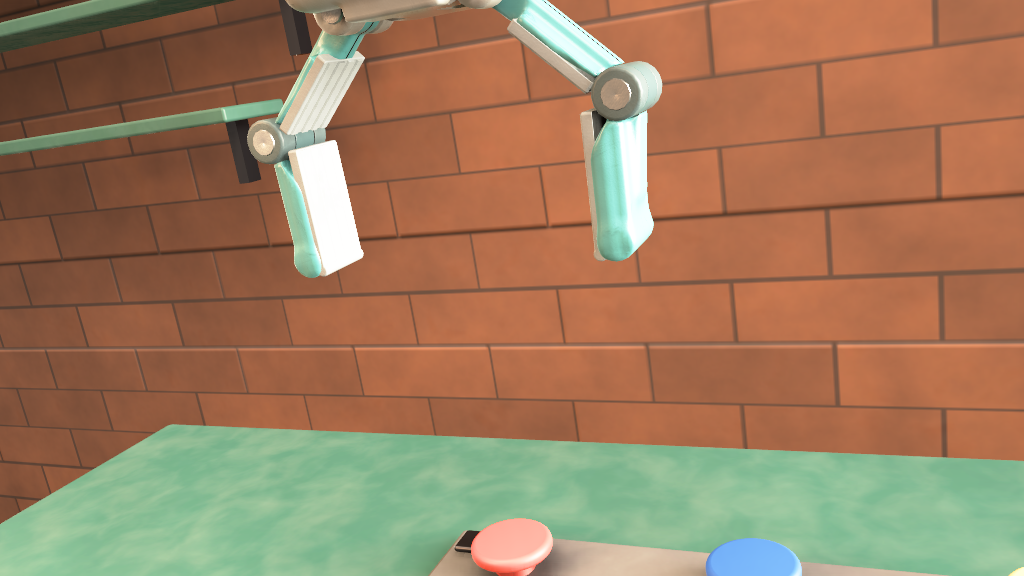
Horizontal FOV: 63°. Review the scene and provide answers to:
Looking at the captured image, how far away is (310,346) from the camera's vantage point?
161.2 centimetres

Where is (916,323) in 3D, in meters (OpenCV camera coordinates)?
(0.565, 0.050, 1.177)

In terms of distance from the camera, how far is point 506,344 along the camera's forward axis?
4.735ft

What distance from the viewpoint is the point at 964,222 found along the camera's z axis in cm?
111.6

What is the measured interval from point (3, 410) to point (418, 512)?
1.786 m

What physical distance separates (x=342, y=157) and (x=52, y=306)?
87.0 cm

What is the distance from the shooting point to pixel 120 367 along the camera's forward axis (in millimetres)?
1837

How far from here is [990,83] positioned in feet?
3.474

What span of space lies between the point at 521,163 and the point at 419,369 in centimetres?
43.6

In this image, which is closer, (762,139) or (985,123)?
(985,123)

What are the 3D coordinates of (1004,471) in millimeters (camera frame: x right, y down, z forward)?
(360, 134, 617)

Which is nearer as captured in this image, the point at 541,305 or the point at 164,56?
the point at 541,305

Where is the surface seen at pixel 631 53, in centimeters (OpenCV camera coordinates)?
(17.3, -33.9, 121.8)

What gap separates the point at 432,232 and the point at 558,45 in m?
1.208

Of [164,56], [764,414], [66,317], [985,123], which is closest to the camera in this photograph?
[985,123]

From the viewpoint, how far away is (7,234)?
6.073 ft

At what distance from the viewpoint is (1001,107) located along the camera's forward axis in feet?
3.484

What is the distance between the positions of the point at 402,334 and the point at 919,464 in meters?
1.016

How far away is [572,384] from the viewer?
4.647 feet

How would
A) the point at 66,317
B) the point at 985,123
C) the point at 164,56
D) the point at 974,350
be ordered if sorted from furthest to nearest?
the point at 66,317 > the point at 164,56 > the point at 974,350 > the point at 985,123

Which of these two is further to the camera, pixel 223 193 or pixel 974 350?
pixel 223 193

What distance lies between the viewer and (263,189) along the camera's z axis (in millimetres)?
1545

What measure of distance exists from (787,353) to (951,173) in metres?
0.335
